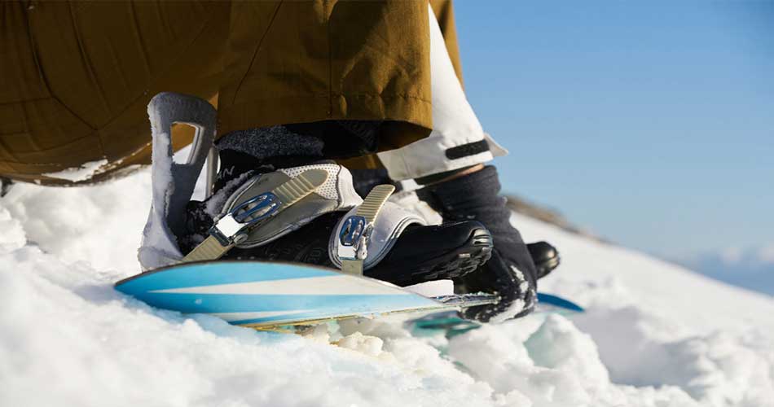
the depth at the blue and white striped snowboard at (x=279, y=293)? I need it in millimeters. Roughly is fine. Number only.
989

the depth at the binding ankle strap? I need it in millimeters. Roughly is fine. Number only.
1047

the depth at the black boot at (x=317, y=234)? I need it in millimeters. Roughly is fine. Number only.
1072

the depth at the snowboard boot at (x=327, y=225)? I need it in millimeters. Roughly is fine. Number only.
1077

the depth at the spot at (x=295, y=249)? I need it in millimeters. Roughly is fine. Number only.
1068

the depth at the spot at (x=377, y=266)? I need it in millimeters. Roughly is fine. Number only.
1038

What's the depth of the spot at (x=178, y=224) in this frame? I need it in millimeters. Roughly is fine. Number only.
1118

